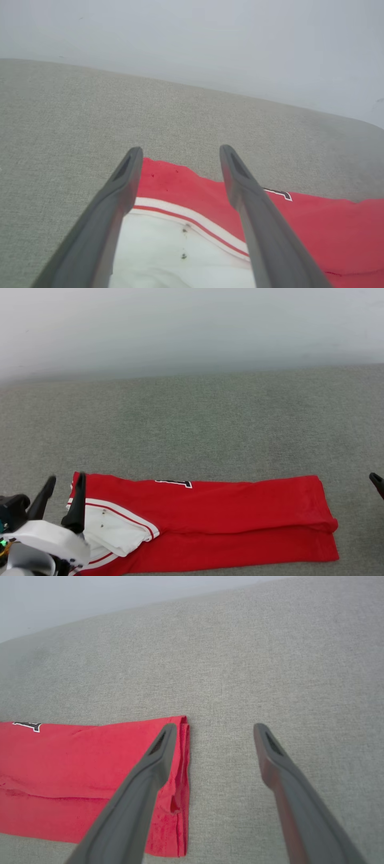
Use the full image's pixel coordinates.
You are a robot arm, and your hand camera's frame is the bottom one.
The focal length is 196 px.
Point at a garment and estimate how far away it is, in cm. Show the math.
Pixel: (77, 759)
Edge pixels: (72, 842), (73, 725)
Span in pixels = √((73 − 72)² + (842 − 725)²) = 117 px
True span ≈ 14.6 cm
Depth = focal length × true span / span in pixels = 196 × 14.6 / 117 = 24.5 cm
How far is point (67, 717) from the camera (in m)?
0.284
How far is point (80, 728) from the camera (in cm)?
26.7
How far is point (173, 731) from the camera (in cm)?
9.9
